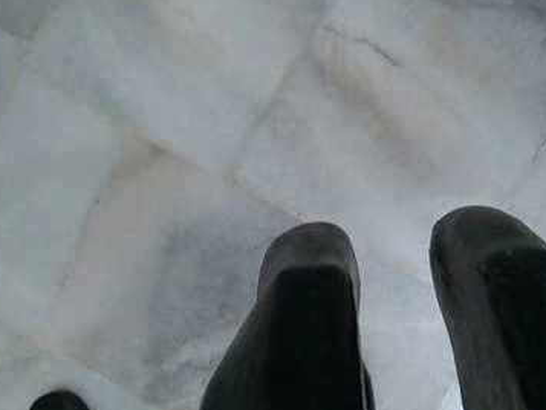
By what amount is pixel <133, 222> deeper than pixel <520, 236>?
0.604 m.
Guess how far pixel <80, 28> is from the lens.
0.752 m.
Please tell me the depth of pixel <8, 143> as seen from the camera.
0.726 m.
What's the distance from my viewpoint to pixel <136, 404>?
0.654 m.
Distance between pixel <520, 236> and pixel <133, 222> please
0.631 m.
